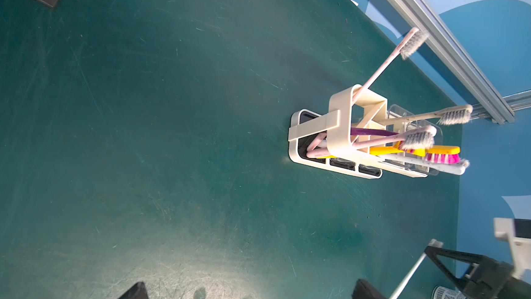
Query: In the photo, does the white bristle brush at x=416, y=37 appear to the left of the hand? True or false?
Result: False
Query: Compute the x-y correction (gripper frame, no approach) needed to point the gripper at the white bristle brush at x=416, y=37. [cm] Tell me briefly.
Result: Move 15.6 centimetres to the right and 10.3 centimetres up.
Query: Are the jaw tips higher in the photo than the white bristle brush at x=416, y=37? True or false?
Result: False.
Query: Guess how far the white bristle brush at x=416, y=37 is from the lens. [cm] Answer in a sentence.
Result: The depth of the white bristle brush at x=416, y=37 is 19.3 centimetres.
